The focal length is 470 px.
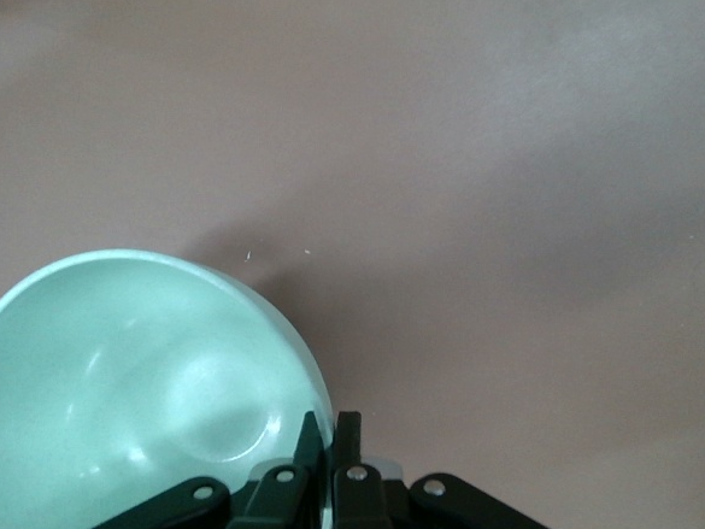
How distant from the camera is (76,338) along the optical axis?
0.606 ft

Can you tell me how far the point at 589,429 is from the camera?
1.349ft

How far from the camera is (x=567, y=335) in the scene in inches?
15.90

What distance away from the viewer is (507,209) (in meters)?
0.40

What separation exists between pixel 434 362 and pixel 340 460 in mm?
317

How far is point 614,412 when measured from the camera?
405 mm

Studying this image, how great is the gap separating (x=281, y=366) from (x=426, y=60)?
303mm

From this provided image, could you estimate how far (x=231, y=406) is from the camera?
0.21 m

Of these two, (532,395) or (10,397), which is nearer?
(10,397)

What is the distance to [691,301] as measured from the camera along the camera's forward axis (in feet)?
1.25

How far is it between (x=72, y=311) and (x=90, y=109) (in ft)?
1.15

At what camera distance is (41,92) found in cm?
45.4

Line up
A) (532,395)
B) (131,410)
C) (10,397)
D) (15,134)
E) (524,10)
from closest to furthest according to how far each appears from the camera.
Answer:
(10,397)
(131,410)
(524,10)
(532,395)
(15,134)

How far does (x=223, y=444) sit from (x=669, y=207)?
1.243 ft

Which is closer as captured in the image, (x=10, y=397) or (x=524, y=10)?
(x=10, y=397)

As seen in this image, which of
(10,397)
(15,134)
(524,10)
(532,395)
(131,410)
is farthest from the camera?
(15,134)

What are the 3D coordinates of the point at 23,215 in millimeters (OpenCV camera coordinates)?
(-335, -50, 478)

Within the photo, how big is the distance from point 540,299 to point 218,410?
29.9 centimetres

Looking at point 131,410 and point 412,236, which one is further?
point 412,236

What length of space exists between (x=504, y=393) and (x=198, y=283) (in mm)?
332

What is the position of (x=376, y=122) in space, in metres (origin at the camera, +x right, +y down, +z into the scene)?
(0.021, -0.124, 0.405)

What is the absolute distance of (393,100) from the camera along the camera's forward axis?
0.40 metres

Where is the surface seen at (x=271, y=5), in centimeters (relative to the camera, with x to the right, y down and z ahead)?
(-7.0, -22.5, 40.5)
